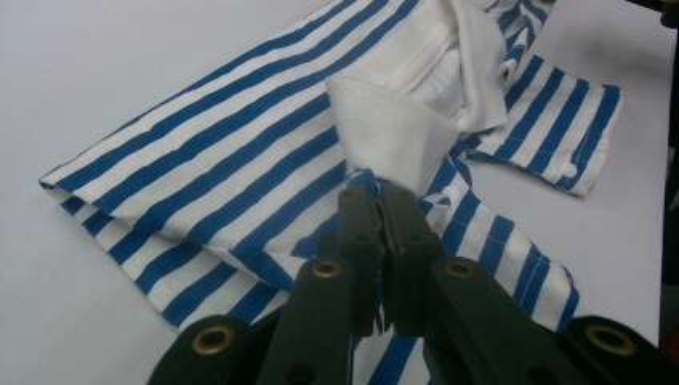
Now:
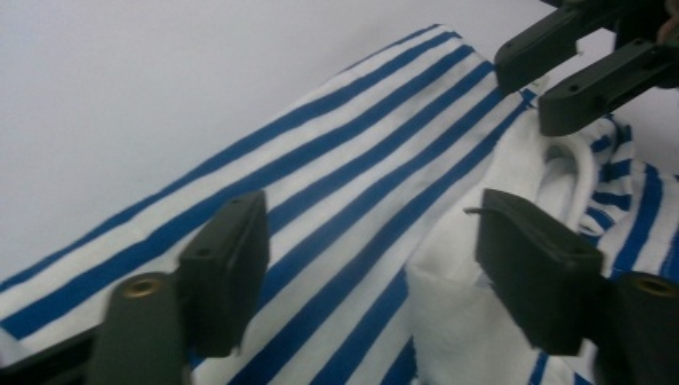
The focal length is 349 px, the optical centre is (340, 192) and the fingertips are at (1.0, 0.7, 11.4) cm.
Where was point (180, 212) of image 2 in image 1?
[174, 111]
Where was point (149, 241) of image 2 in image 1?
[152, 130]
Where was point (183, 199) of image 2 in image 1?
[176, 104]
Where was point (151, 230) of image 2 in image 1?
[153, 124]
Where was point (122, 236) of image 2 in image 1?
[132, 131]
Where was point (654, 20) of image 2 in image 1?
out of view
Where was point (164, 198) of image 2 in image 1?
[161, 105]
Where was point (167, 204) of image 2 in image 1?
[164, 109]
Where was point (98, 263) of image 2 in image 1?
[117, 146]
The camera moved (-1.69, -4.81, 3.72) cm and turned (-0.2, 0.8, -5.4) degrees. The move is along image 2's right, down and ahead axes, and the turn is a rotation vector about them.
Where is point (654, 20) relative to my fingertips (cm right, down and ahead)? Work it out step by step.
Match in image 1: out of view, so can't triangulate
Depth ≈ 15.5 cm
Right of the camera ≈ 14.1 cm
Down from the camera ≈ -7.7 cm
From the fingertips = (right, down, depth) - fingertips = (14.1, -7.7, 15.5) - (1.0, 0.7, 11.4) = (13.1, -8.4, 4.1) cm
Between the fingers? no
